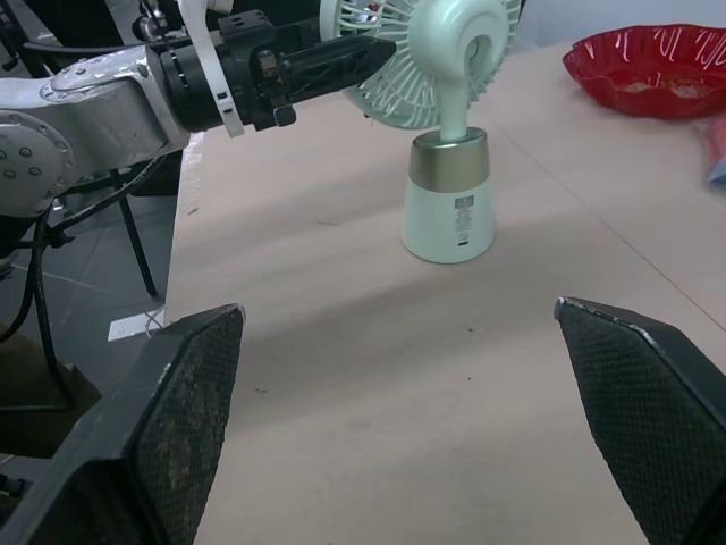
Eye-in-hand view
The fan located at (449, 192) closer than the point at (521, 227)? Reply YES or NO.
YES.
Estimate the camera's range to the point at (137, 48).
24.3 cm.
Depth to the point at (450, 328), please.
31.8 cm.
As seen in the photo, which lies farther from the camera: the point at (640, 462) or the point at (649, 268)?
The point at (649, 268).
